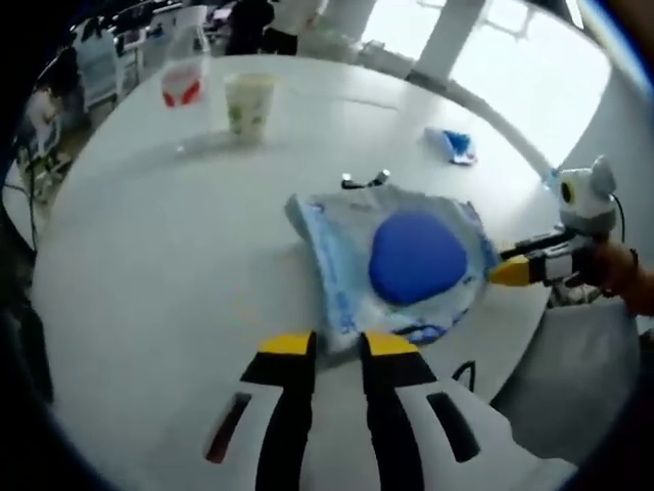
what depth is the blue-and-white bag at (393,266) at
About 15.1cm
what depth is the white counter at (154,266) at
About 12.3cm
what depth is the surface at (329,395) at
About 11.3cm
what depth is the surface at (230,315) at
About 12.5cm
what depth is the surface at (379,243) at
About 15.4cm
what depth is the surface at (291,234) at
About 17.5cm
